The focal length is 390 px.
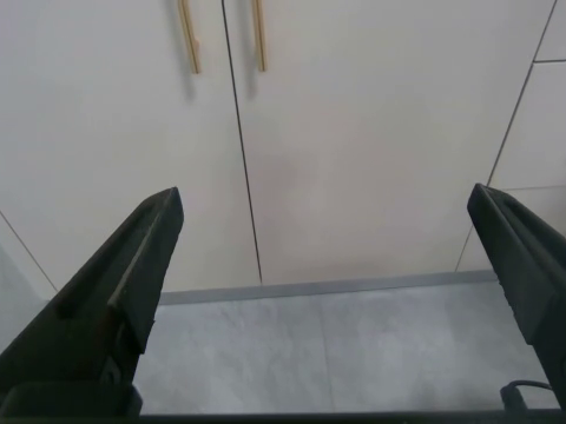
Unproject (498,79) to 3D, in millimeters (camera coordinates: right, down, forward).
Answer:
(309, -190, 524)

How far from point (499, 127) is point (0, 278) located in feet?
2.937

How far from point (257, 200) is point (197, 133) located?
15.9 centimetres

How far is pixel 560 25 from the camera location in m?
0.477

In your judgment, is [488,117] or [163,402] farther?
[163,402]

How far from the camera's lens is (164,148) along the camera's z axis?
1.898ft

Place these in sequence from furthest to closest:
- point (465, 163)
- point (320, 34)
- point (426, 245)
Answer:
point (426, 245), point (465, 163), point (320, 34)

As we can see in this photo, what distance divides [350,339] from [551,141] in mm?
554

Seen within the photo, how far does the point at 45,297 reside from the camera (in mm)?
810

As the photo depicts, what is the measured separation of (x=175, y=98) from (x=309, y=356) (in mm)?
598

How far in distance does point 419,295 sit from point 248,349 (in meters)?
0.427

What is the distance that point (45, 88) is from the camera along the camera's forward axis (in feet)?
1.664

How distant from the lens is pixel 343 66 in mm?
502

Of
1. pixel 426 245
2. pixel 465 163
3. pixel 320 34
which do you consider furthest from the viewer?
pixel 426 245

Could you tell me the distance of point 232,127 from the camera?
560mm

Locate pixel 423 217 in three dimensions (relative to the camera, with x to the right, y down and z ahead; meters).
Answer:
(0.269, 0.009, 0.706)

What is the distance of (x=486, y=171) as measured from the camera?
2.091 ft

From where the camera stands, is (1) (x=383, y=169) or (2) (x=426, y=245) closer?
(1) (x=383, y=169)

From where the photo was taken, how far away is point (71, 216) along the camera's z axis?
659 mm

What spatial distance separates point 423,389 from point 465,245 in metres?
0.310

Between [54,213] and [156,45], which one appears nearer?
[156,45]

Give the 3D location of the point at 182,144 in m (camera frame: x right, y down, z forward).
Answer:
(-0.149, -0.102, 0.574)

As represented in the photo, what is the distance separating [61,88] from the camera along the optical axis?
0.508 metres
